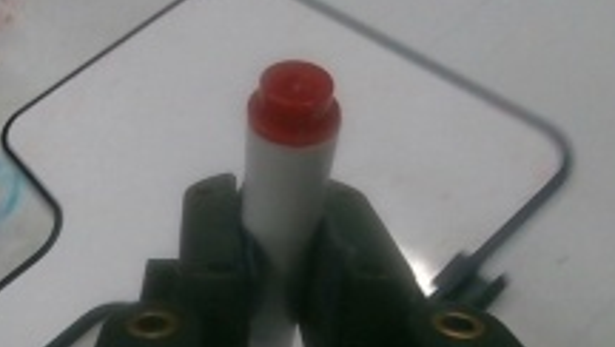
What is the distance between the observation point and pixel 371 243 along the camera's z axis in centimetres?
8.4

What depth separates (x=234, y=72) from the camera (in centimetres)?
28.9

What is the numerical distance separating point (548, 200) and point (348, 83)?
9.3 centimetres

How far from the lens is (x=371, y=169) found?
9.71 inches

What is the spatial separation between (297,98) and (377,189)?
167mm

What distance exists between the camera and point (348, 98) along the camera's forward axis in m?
0.271

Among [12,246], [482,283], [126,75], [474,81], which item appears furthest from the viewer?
[126,75]

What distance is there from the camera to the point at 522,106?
26.3 cm

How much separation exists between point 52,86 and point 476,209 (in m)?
0.204

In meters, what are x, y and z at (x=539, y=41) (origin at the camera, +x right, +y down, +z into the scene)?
(0.097, -0.056, 0.284)

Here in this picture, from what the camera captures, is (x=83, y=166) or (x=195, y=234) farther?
(x=83, y=166)

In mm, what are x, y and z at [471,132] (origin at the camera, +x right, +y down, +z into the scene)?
(62, -16, 253)

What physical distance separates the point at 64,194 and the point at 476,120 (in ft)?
0.565

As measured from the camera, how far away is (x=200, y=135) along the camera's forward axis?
0.267 metres

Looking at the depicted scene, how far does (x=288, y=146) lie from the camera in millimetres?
79

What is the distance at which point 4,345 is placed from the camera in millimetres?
213

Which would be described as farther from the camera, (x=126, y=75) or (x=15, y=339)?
(x=126, y=75)

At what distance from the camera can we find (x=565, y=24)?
0.289m

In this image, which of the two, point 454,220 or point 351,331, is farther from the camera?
point 454,220

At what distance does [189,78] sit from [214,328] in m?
0.227

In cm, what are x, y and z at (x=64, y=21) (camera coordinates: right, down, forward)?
(-13.5, -8.5, 33.4)

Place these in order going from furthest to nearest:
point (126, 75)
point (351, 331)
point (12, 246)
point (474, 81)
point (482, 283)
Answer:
point (126, 75) > point (474, 81) > point (12, 246) > point (482, 283) > point (351, 331)
